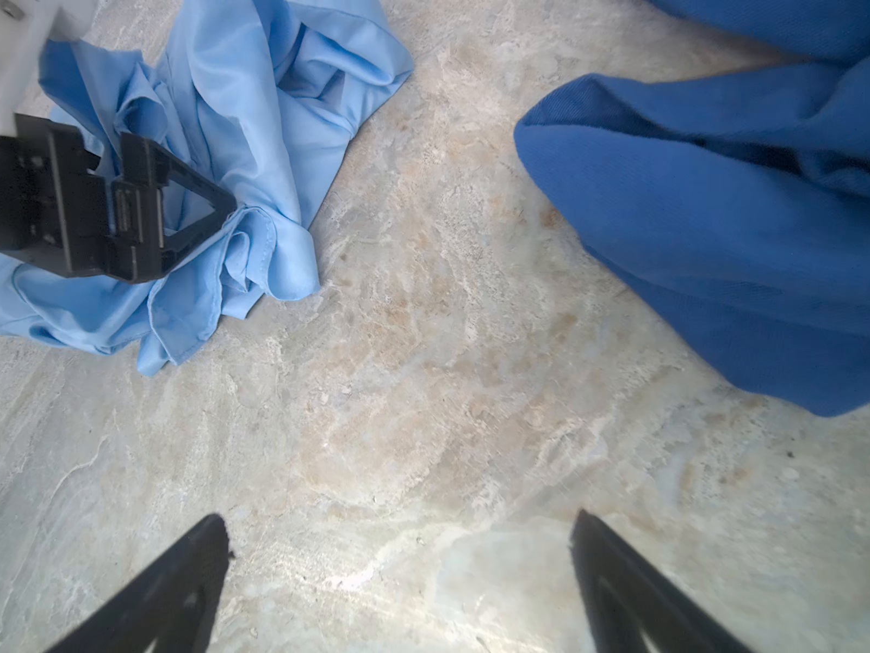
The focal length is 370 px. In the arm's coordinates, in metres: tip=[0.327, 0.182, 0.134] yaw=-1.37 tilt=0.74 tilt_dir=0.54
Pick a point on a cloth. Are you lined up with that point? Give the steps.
Cloth: at (756, 193)
Spot straight below the gripper: (462, 468)
Offset right in the picture ≈ 0.125 m
Offset up in the picture ≈ 0.105 m
Picture right, in the arm's axes = (cos(yaw), sin(yaw)) = (cos(-1.37), sin(-1.37)) = (0.199, -0.980)
Picture up, in the arm's axes = (-sin(yaw), cos(yaw)) = (0.980, 0.199)
Move = offset right × picture right + offset up × picture up = 0.125 × (0.199, -0.980) + 0.105 × (0.980, 0.199) = (0.128, -0.102) m
Target = tip + move = (0.327, 0.182) + (0.128, -0.102) = (0.455, 0.080) m
Distance to move = √(0.128² + (-0.102)²) = 0.164 m
Lined up (within 0.02 m)? 0.164 ≥ 0.02, so no
